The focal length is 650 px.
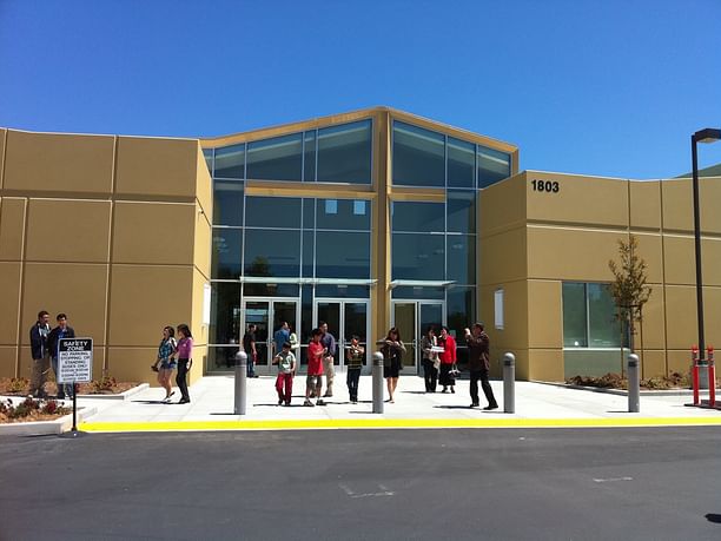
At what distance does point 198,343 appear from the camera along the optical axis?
18176 millimetres

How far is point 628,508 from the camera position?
629cm

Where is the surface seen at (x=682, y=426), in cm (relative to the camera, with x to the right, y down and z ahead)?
(592, 286, 1200)

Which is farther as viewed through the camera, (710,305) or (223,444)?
(710,305)

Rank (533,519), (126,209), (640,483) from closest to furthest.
(533,519), (640,483), (126,209)

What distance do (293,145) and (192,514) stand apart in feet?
59.9

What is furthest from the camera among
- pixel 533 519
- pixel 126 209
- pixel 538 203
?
pixel 538 203

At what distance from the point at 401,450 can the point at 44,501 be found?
456 cm

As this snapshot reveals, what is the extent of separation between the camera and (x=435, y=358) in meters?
16.7

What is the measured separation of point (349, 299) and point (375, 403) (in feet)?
32.2

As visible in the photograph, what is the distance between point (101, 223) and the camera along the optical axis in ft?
54.9

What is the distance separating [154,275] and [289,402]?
18.7ft

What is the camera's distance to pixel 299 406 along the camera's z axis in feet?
44.3

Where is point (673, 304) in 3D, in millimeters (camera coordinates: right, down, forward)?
(9994, 1091, 20882)

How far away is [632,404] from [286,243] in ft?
41.3

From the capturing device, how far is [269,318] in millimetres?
21659

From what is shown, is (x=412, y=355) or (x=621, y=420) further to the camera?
(x=412, y=355)

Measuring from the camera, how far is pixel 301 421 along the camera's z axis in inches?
451

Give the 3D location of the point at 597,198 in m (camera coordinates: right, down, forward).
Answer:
(7.53, -2.28, 20.73)

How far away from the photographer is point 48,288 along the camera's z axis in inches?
644

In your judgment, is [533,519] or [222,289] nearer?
[533,519]

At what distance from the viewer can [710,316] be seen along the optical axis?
2110 centimetres

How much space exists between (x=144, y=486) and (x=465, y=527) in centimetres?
340
